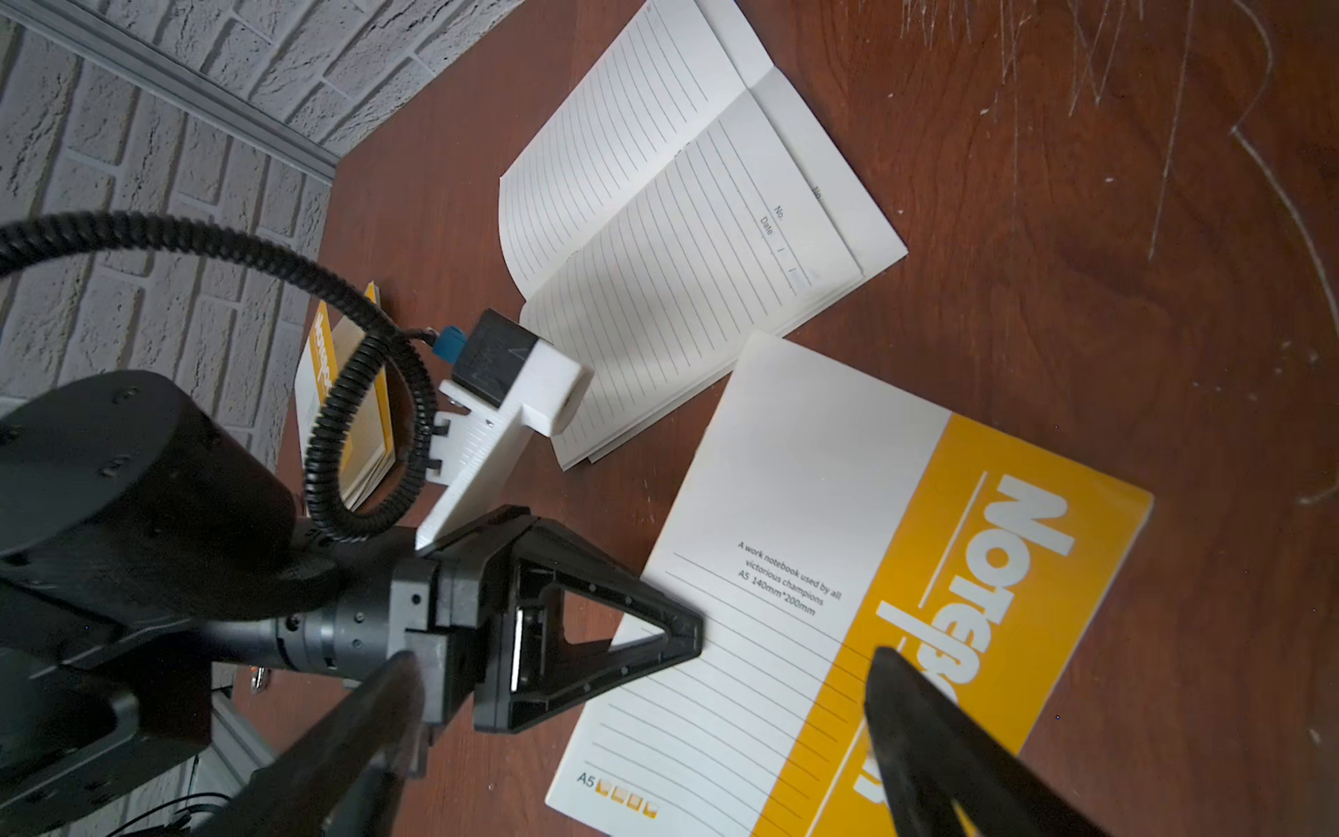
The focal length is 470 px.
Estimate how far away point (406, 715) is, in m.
0.09
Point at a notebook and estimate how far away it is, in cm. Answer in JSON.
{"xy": [690, 219], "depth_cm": 27.3}
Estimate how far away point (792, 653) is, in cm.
19.5
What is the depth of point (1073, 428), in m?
0.16
